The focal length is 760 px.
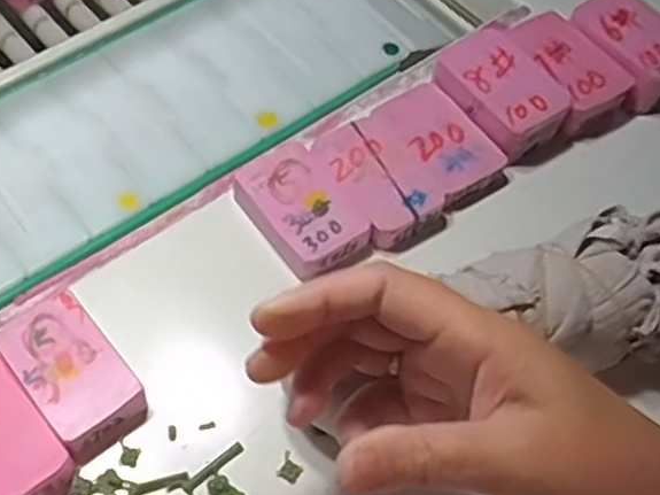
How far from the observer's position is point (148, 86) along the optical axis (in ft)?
1.458

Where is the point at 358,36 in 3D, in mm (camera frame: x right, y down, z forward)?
(15, -127, 484)

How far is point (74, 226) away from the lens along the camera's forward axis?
38.7 cm

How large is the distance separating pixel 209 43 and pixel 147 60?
0.039m

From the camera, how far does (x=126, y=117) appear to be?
1.408 feet

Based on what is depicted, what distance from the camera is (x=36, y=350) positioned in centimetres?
33.6

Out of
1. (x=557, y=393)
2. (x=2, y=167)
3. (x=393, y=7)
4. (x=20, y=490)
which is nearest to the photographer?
(x=557, y=393)

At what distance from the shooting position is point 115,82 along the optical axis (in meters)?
0.443

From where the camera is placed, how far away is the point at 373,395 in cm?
29.4

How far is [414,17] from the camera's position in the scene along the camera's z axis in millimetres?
509

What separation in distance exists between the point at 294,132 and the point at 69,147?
0.414ft

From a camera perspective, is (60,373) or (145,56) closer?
(60,373)

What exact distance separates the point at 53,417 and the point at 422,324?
172 millimetres

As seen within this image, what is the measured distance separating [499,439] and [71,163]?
278mm

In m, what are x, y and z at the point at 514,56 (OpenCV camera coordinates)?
(0.101, -0.105, 0.457)

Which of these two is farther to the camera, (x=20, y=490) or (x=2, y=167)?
(x=2, y=167)

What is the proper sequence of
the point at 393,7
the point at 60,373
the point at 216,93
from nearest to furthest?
the point at 60,373 < the point at 216,93 < the point at 393,7

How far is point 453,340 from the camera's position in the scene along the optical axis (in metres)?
0.252

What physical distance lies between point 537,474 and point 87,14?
397 millimetres

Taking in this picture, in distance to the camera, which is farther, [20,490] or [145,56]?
[145,56]

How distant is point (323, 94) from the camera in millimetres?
455

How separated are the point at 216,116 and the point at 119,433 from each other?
19.2 centimetres

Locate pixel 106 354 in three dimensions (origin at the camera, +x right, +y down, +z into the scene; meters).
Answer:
(-0.103, 0.049, 0.340)
